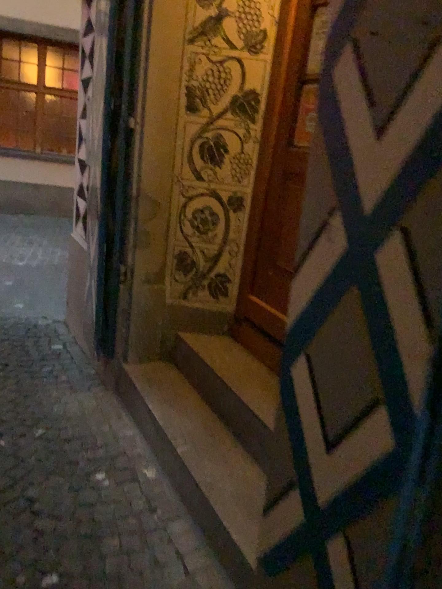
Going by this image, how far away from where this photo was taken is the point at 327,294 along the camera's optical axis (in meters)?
0.96

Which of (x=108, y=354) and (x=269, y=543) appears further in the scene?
(x=108, y=354)

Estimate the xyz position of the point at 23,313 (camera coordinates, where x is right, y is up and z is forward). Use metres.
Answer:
(-1.65, -0.21, 4.10)

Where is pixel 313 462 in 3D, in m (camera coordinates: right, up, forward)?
(0.19, -0.37, 1.03)

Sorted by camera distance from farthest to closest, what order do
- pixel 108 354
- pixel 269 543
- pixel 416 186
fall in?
pixel 108 354
pixel 269 543
pixel 416 186

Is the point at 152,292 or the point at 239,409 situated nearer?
the point at 239,409

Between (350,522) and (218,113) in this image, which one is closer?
(350,522)

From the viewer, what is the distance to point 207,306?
2.69m

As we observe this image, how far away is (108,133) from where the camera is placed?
2557 mm

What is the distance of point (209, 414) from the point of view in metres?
2.28

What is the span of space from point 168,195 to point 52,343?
1.58 meters

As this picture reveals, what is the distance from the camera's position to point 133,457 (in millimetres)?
2193

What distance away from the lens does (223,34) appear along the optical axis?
235cm

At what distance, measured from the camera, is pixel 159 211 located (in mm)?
2580

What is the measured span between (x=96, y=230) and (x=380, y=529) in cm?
211

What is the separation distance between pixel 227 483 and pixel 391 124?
56.6 inches

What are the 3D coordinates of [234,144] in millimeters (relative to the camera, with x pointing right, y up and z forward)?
(74, 720, 2461)

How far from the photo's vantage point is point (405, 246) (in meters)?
0.80

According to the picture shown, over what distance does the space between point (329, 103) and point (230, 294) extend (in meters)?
1.82

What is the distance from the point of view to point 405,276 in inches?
31.9

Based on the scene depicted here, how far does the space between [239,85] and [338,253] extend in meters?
1.71

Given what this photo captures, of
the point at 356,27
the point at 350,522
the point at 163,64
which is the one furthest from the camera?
the point at 163,64

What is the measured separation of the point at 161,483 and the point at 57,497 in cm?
41
